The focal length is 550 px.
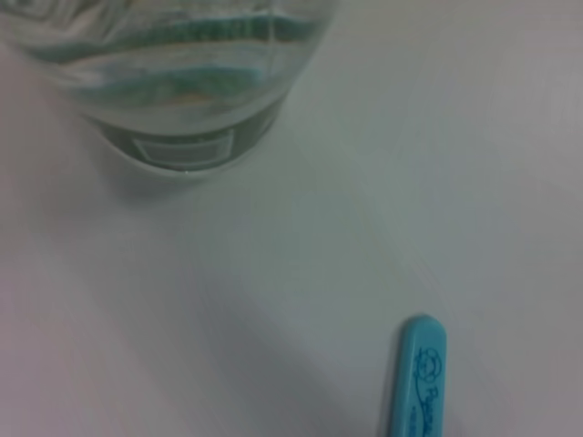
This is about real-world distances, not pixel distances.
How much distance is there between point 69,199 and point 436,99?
0.416 feet

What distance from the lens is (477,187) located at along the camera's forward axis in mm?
194

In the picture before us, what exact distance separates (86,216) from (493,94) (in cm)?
14.4

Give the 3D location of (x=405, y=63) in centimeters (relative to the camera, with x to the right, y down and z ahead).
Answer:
(4.2, -5.5, 19.3)

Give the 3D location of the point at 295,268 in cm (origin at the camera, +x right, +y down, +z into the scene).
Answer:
(0.4, 1.6, 18.3)

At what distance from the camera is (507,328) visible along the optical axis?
7.46 inches

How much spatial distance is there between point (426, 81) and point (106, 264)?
0.406ft

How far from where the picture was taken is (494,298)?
190mm

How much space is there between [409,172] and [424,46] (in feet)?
0.147

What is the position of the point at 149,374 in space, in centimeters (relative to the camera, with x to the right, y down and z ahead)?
(-4.2, 4.8, 17.4)

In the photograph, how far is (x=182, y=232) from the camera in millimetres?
179

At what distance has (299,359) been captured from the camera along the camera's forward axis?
17.9cm

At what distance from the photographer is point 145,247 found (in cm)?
17.7

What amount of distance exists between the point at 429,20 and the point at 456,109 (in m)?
0.033

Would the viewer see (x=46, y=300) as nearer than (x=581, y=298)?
Yes

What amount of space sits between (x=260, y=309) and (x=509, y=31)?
132 mm

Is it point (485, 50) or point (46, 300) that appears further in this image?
point (485, 50)

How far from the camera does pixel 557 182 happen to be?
0.198 meters

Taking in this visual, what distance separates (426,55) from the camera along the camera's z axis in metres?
0.195

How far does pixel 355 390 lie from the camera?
180 millimetres
